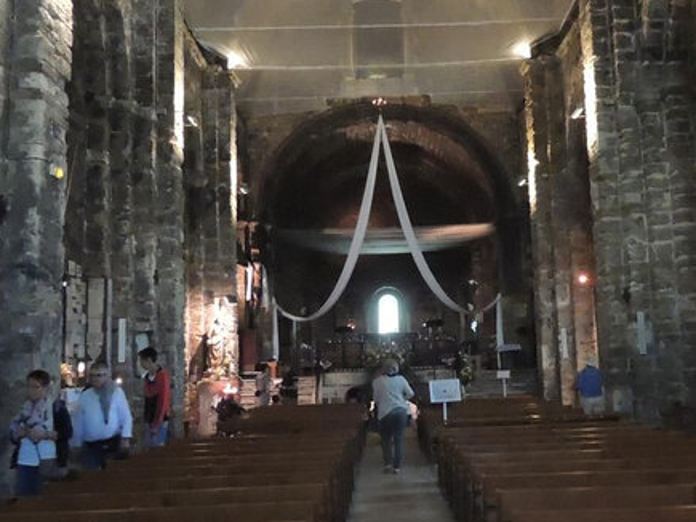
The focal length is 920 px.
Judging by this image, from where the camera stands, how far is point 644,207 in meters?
14.1

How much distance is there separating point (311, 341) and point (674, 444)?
2828 centimetres

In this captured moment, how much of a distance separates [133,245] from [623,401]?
7.84 meters

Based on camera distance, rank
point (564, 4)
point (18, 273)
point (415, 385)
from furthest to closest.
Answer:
point (415, 385) → point (564, 4) → point (18, 273)

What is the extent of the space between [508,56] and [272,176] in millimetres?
8269

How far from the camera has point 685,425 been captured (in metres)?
13.1

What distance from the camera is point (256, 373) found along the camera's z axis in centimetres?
2131

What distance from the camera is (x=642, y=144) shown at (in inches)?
558

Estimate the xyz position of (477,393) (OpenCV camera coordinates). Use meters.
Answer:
(3.29, 3.33, 23.26)

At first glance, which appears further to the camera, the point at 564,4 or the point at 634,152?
the point at 564,4

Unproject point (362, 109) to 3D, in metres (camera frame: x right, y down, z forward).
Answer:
(0.42, -4.27, 25.68)

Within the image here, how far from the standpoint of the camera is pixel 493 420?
11719 mm

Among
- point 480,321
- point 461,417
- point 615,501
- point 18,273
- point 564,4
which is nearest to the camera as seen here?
point 615,501

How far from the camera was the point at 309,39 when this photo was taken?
20.2 metres

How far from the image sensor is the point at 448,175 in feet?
104

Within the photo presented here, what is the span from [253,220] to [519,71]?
8.07 metres

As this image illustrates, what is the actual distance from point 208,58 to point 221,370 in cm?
682

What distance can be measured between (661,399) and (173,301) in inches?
304

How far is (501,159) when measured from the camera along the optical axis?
2475 cm

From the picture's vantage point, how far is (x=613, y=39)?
14358 millimetres

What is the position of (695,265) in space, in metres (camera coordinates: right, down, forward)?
(5.35, 0.07, 13.80)

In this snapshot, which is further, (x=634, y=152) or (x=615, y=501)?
(x=634, y=152)

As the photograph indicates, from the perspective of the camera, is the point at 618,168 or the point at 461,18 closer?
the point at 618,168
